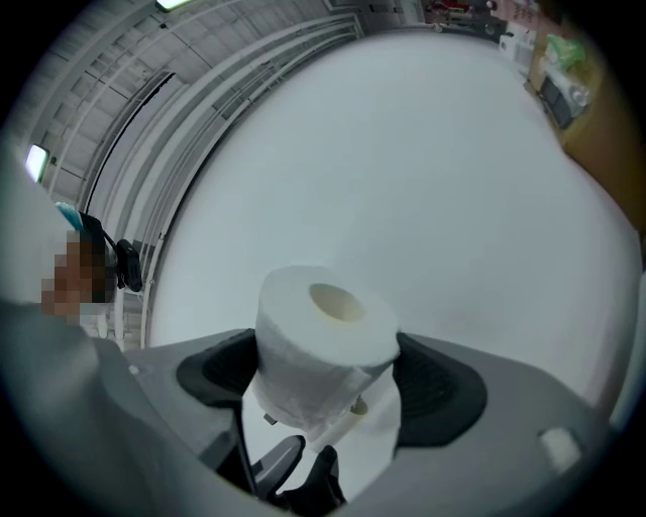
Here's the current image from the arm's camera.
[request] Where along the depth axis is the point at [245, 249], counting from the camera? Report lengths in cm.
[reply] about 41.7 centimetres
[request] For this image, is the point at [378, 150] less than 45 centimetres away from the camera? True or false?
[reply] true
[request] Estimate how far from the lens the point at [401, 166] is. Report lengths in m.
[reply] about 0.286 metres
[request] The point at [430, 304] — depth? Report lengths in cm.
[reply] about 20.8 centimetres
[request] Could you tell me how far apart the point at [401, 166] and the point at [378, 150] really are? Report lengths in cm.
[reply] about 8.1 centimetres
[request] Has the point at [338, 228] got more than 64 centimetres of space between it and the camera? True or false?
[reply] false
